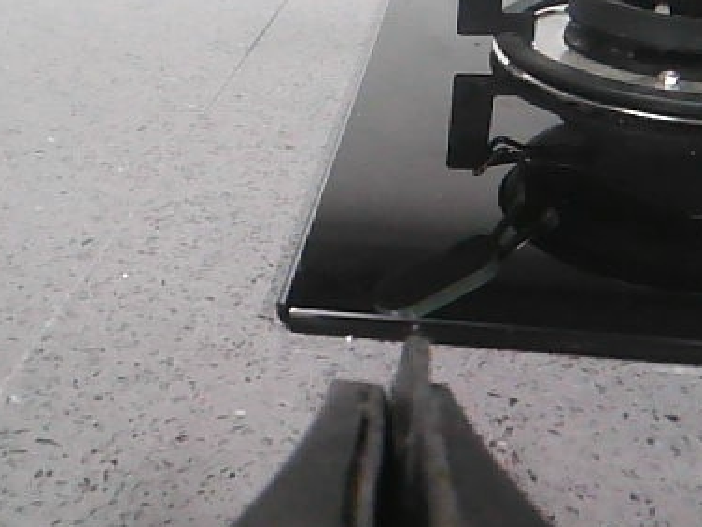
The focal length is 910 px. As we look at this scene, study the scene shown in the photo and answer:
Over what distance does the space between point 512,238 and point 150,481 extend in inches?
5.37

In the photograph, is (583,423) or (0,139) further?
(0,139)

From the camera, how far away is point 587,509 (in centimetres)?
19.0

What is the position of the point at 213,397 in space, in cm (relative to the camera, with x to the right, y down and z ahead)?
(-3.3, 3.2, 22.2)

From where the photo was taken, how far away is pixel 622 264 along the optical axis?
0.881ft

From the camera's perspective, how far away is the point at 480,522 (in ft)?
0.275

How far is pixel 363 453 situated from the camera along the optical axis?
0.103 m

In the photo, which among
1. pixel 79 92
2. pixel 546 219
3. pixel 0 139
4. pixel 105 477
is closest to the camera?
pixel 105 477

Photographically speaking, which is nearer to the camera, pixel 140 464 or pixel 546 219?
pixel 140 464

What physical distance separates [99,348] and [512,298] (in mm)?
111

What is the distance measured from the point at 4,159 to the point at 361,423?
0.880ft

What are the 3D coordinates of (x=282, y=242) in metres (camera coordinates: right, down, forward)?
(-0.021, -0.007, 0.288)

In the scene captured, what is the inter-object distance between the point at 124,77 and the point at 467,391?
0.259m

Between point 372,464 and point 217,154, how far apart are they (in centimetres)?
25.3

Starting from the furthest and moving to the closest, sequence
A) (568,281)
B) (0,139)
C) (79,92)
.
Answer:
(79,92) > (0,139) > (568,281)

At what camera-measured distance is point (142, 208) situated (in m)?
0.307

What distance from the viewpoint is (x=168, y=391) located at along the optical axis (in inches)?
8.82

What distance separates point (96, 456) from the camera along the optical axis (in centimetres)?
20.5

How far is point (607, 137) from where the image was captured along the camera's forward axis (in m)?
0.351

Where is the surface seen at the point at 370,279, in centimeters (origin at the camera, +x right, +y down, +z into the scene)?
(0.6, 0.5, 26.1)

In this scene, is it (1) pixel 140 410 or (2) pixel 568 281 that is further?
(2) pixel 568 281

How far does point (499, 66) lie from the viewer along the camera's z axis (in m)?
0.422

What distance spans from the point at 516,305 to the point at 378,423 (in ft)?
0.466
